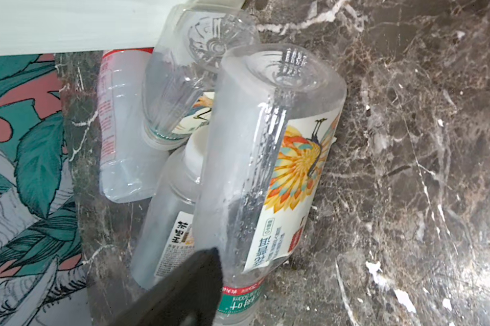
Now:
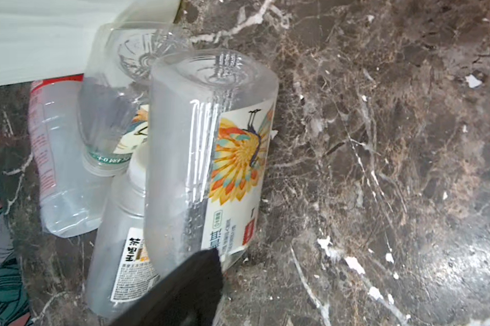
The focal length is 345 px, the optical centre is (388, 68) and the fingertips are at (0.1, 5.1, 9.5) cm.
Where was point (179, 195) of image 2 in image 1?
[233, 195]
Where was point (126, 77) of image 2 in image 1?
[192, 58]
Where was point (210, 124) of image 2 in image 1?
[275, 130]
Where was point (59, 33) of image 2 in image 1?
[135, 9]
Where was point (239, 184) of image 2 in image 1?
[294, 193]
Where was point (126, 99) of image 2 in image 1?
[191, 84]
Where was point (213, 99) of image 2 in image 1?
[280, 102]
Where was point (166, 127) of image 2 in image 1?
[228, 121]
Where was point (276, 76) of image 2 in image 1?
[343, 81]
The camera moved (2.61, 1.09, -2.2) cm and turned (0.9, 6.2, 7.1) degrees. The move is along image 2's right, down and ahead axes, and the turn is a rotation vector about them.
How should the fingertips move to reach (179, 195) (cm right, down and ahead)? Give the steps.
Same point in image 1: (233, 195)
Lens distortion: small
Corrected for the turn = (233, 195) rotated by (-0.9, -6.2, -7.1) degrees = (203, 230)
Shift in y = 230 − 195 = 35 px
Pixels from centre = 230 − 68 = 162 px
Depth = (focal length × move down − pixels from centre × move ahead) ÷ shift = (345 × 1.09 − 162 × (-2.2)) ÷ 35 = (376.05 − (-356.4)) ÷ 35 = 732.45 ÷ 35 = 20.9 cm
Right of the camera ≈ -12.7 cm
Down from the camera ≈ 7.2 cm
From the fingertips = (right, down, depth) − fingertips = (-12.7, 7.2, 20.9) − (0.1, 5.1, 9.5) = (-12.8, 2.1, 11.4) cm
Would closing now pinch that exact spot? no
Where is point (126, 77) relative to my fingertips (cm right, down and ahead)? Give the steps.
Same point in image 1: (192, 58)
Lens distortion: small, but non-square pixels can throw off triangulation
Depth by eye ≈ 22.8 cm
Right of the camera = (x − centre x) × depth ÷ focal length = (126 − 388) × 22.8 ÷ 345 = -17.3 cm
Down from the camera = (y − centre y) × depth ÷ focal length = (77 − 68) × 22.8 ÷ 345 = 0.6 cm
From the fingertips = (right, down, depth) − fingertips = (-17.3, 0.6, 22.8) − (0.1, 5.1, 9.5) = (-17.4, -4.5, 13.3) cm
Would closing now pinch that exact spot? no
